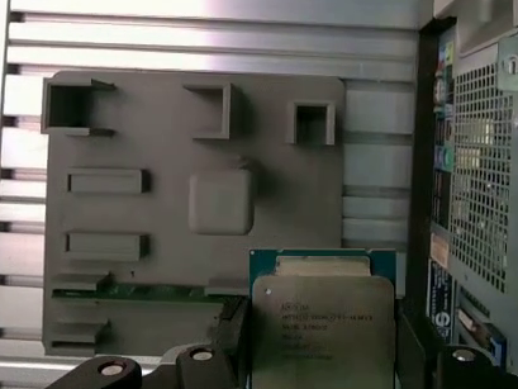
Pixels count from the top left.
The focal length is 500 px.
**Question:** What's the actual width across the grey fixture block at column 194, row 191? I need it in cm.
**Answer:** It measures about 2.9 cm.

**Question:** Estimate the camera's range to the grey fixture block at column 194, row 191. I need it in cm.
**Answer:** Close to 23.0 cm.

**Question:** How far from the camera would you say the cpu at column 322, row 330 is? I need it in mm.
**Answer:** Its depth is about 149 mm.

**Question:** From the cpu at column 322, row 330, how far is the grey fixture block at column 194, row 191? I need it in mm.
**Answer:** ~101 mm

